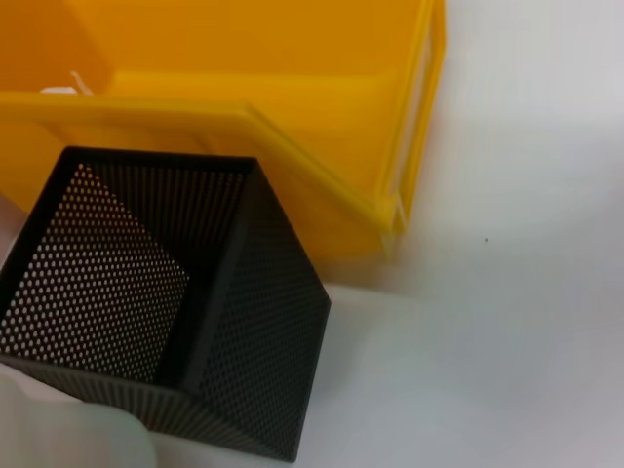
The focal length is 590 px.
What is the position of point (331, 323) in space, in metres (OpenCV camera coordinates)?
(0.012, 0.039, 0.265)

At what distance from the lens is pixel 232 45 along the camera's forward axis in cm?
32.9

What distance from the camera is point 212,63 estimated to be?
345 mm

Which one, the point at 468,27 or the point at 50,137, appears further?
the point at 468,27

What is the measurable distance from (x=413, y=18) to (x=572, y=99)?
8.8cm

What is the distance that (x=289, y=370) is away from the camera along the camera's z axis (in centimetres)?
22.2

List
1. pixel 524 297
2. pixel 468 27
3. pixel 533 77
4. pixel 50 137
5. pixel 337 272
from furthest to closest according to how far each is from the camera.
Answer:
pixel 468 27
pixel 533 77
pixel 337 272
pixel 524 297
pixel 50 137

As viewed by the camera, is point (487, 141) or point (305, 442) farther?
point (487, 141)

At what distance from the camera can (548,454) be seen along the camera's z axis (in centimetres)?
21.9

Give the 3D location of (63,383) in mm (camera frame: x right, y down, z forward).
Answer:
(-74, 45, 184)

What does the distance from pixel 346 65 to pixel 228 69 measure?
0.07 metres

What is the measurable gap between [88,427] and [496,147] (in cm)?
21.7

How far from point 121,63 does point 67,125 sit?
6.79 inches

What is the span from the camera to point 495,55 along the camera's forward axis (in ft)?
1.05

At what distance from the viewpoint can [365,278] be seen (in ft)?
0.89

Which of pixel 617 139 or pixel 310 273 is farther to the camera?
pixel 617 139

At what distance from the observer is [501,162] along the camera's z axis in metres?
0.28

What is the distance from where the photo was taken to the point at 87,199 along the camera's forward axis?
0.21 meters

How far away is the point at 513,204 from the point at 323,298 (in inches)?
3.85

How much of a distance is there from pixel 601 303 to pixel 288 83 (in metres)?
0.20

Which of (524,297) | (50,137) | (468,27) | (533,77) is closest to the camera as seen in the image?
(50,137)

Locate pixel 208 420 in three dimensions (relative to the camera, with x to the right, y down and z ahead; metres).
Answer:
(-0.030, 0.056, 0.183)

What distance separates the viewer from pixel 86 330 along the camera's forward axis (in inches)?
8.53
